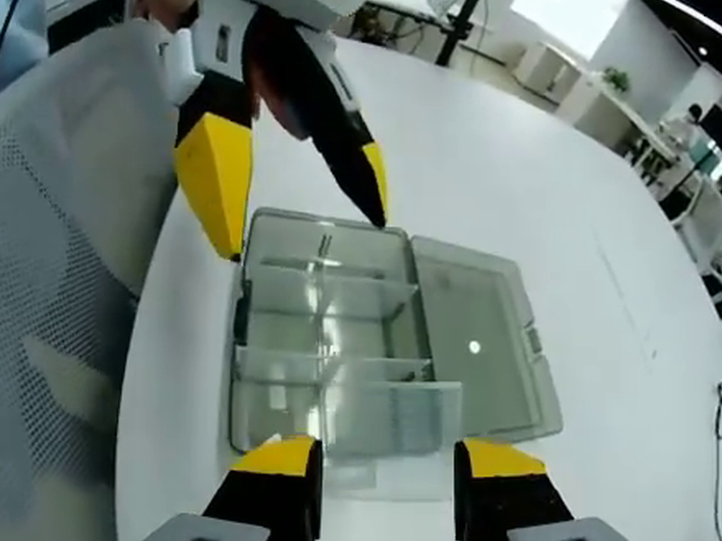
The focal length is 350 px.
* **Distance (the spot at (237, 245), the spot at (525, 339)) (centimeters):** 24.6
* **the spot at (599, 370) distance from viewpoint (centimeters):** 30.2
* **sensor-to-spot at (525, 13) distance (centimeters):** 331.4
